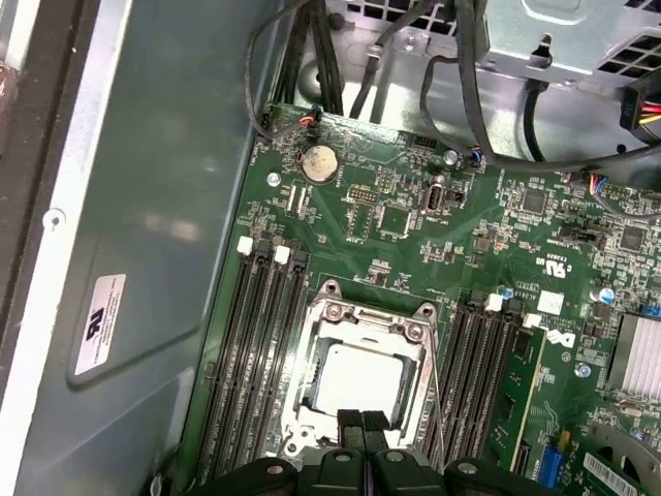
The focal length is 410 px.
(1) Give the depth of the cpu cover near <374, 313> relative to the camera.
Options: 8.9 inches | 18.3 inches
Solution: 8.9 inches
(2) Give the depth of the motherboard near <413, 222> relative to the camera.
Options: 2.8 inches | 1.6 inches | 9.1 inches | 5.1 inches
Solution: 9.1 inches
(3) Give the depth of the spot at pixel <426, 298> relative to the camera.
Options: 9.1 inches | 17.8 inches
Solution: 9.1 inches
